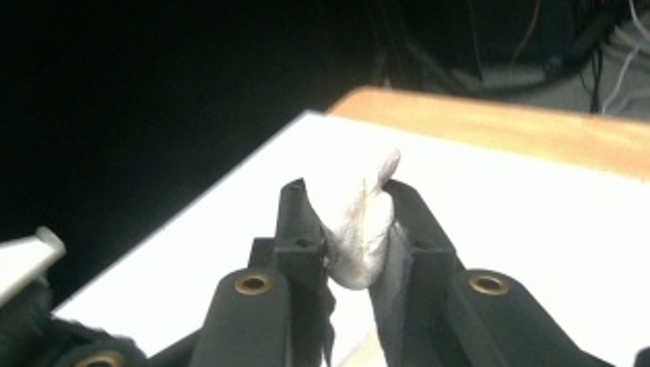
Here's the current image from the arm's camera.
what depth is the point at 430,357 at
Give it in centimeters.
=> 8.2
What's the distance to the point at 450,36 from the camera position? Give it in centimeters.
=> 152.7
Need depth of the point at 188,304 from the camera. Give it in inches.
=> 16.3
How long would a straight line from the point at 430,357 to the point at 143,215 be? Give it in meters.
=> 1.077
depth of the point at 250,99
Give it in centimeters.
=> 118.5
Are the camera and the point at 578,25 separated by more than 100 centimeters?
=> Yes.
